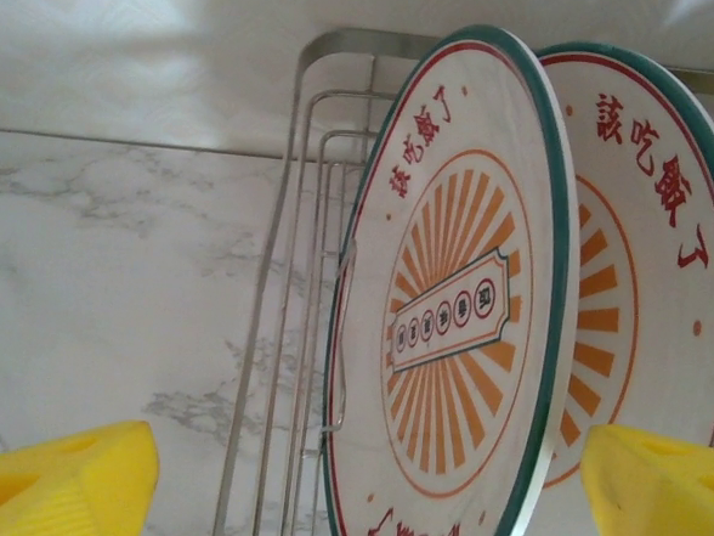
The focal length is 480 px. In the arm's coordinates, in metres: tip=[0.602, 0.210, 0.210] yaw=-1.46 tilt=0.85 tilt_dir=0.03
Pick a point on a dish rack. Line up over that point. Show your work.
Dish rack: at (373, 52)
Where the gripper would land: (347, 462)
Error right in the image ≈ 0.007 m
Error up in the image ≈ 0.183 m
Image right, in the arm's axes = (cos(yaw), sin(yaw)) = (cos(-1.46), sin(-1.46)) = (0.111, -0.994)
Image up, in the arm's axes = (-sin(yaw), cos(yaw)) = (0.994, 0.111)
Move = error right × image right + error up × image up = 0.007 × (0.111, -0.994) + 0.183 × (0.994, 0.111) = (0.183, 0.013) m
New position = tip + move = (0.602, 0.210) + (0.183, 0.013) = (0.785, 0.223) m
Distance to move = √(0.183² + 0.013²) = 0.183 m
Lined up already (within 0.02 m)? 0.183 ≥ 0.02, so no
